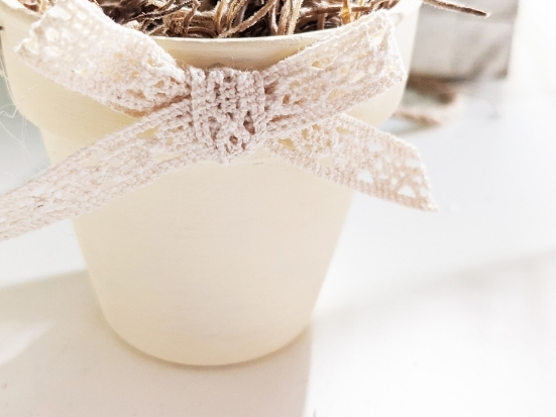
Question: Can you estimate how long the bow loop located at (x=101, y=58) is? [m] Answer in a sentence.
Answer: Along its longest axis, the bow loop located at (x=101, y=58) measures 0.024 m.

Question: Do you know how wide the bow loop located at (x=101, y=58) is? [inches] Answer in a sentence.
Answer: Side to side, the width of the bow loop located at (x=101, y=58) is about 0.4 in.

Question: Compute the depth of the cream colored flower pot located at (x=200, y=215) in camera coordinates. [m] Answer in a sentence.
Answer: The cream colored flower pot located at (x=200, y=215) is at a depth of 0.175 m.

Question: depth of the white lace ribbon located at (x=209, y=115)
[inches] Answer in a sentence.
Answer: The white lace ribbon located at (x=209, y=115) is at a depth of 6.2 in.

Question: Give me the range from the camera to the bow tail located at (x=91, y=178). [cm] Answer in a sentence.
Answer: Relative to the camera, the bow tail located at (x=91, y=178) sits at a depth of 16.5 cm.

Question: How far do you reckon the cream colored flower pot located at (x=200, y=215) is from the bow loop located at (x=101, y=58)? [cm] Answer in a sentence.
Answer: Between the cream colored flower pot located at (x=200, y=215) and the bow loop located at (x=101, y=58), the distance is 3.3 cm.

